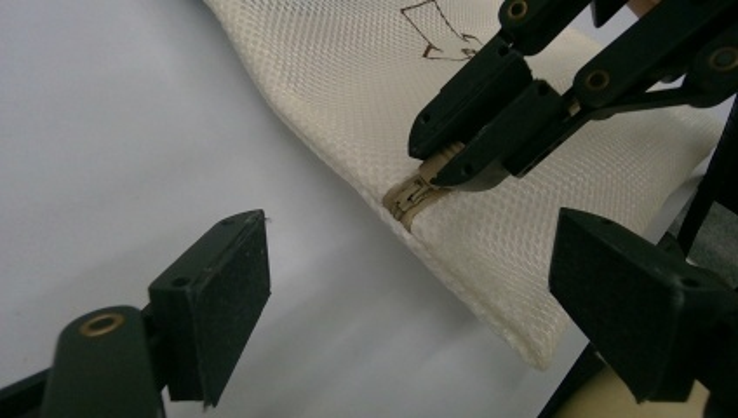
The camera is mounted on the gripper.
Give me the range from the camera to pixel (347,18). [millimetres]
223 mm
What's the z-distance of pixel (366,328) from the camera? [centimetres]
14.4 cm
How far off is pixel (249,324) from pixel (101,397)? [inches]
1.5 in
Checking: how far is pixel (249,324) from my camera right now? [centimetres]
8.4 cm
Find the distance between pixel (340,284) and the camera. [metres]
0.151 m
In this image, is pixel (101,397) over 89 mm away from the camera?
no
